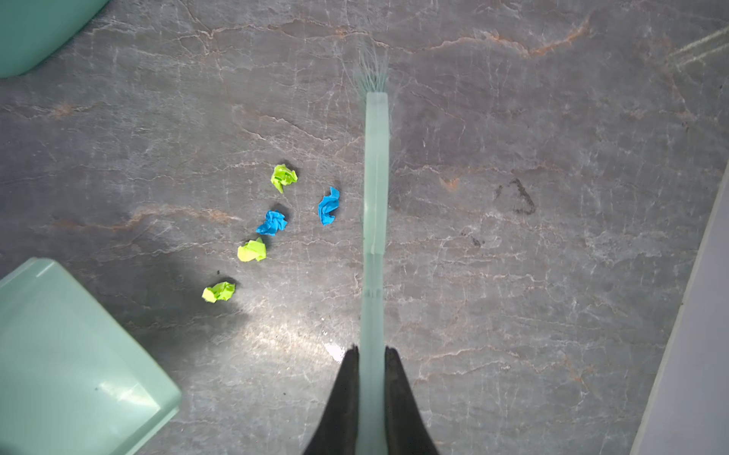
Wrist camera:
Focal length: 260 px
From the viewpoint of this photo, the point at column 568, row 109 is 27.7 cm away.
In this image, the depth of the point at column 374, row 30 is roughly 25.7 cm.
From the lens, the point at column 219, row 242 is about 25.5 cm away.
